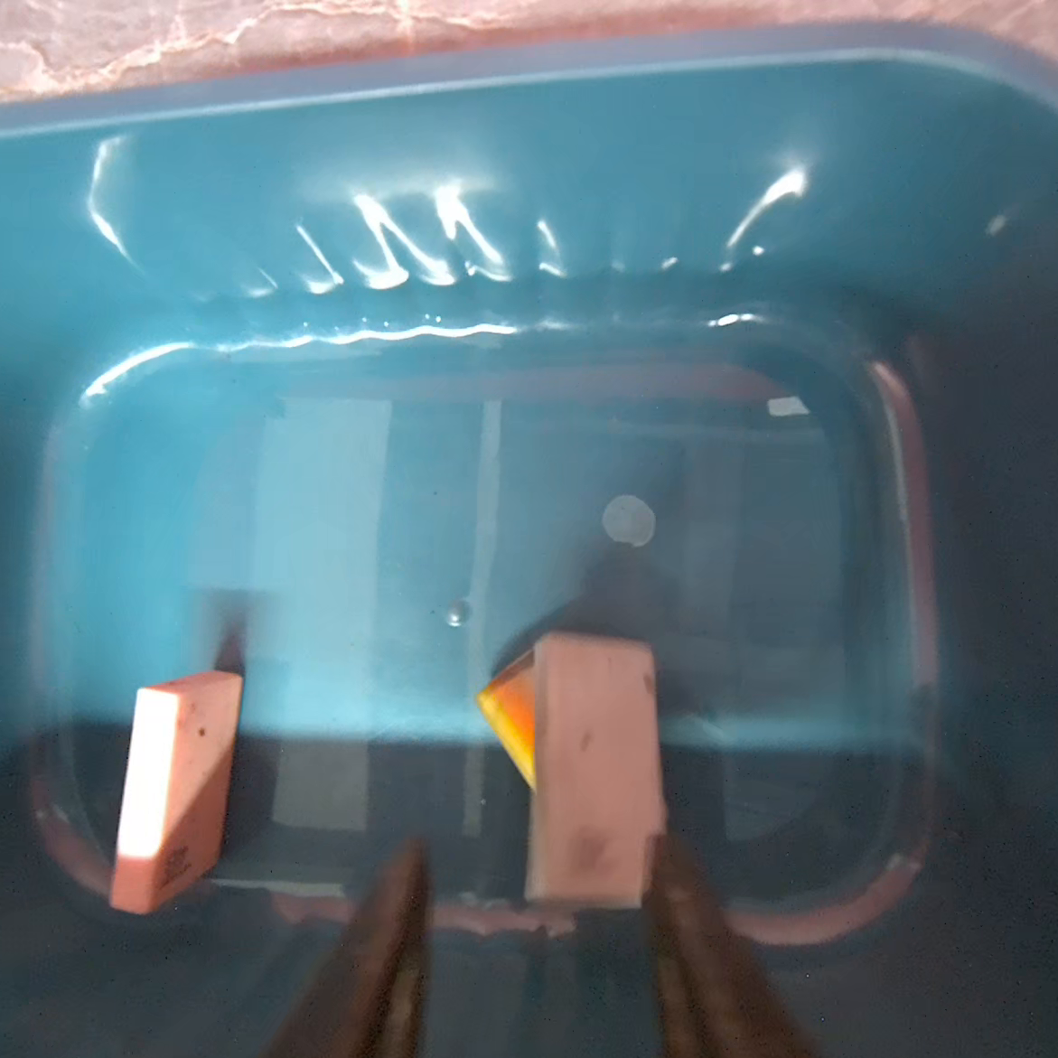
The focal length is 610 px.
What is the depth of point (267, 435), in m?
0.16
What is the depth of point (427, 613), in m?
0.15
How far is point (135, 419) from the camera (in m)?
0.16
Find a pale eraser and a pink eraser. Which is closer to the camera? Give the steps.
Pale eraser: at (606, 852), depth ≈ 11.2 cm
Pink eraser: at (184, 713), depth ≈ 13.5 cm
Comparison: 11.2 < 13.5
Answer: pale eraser
